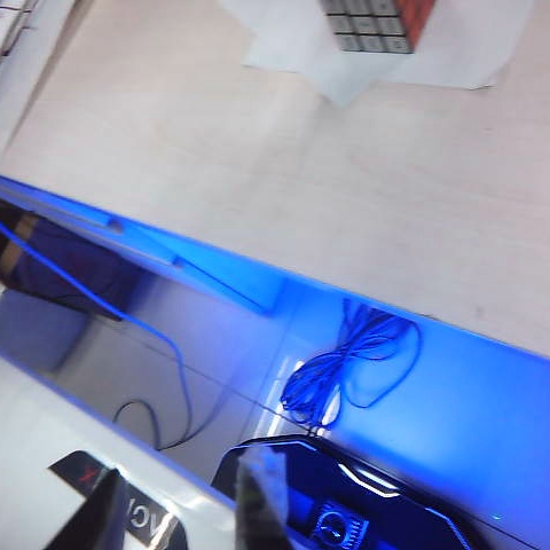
measured depth of the cube at (x=366, y=25) = 36 cm
hand lateral shift for the cube at (x=366, y=25) = right 10 cm
tool-frame up/down offset to the cube at (x=366, y=25) = up 4 cm
